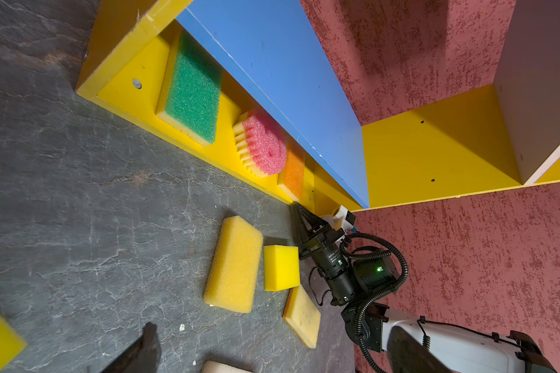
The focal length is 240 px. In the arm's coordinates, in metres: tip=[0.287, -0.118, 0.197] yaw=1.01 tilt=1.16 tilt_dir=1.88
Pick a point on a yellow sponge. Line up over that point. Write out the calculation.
Yellow sponge: pixel (233, 271)
Going straight down, the gripper lands at: (79, 316)
Error right in the picture ≈ 0.151 m
Error up in the picture ≈ 0.040 m
Picture right, in the arm's axes = (cos(yaw), sin(yaw)) = (cos(1.01), sin(1.01)) = (0.532, 0.847)
Picture up, in the arm's axes = (-sin(yaw), cos(yaw)) = (-0.847, 0.532)
Move = error right * picture right + error up * picture up = 0.151 * (0.532, 0.847) + 0.040 * (-0.847, 0.532) = (0.046, 0.149) m
Target = tip + move = (0.287, -0.118) + (0.046, 0.149) = (0.333, 0.031) m
Length of the move = sqrt(0.046^2 + 0.149^2) = 0.156 m
Lined up before moving (within 0.02 m)? 0.156 >= 0.02, so no
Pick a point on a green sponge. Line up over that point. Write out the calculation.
Green sponge: pixel (187, 109)
Going straight down, the gripper lands at: (79, 316)
Error right in the picture ≈ 0.047 m
Error up in the picture ≈ 0.207 m
Picture right, in the arm's axes = (cos(yaw), sin(yaw)) = (cos(1.01), sin(1.01)) = (0.532, 0.847)
Picture up, in the arm's axes = (-sin(yaw), cos(yaw)) = (-0.847, 0.532)
Move = error right * picture right + error up * picture up = 0.047 * (0.532, 0.847) + 0.207 * (-0.847, 0.532) = (-0.150, 0.150) m
Target = tip + move = (0.287, -0.118) + (-0.150, 0.150) = (0.137, 0.032) m
Length of the move = sqrt((-0.150)^2 + 0.150^2) = 0.212 m
Lined up before moving (within 0.02 m)? 0.212 >= 0.02, so no
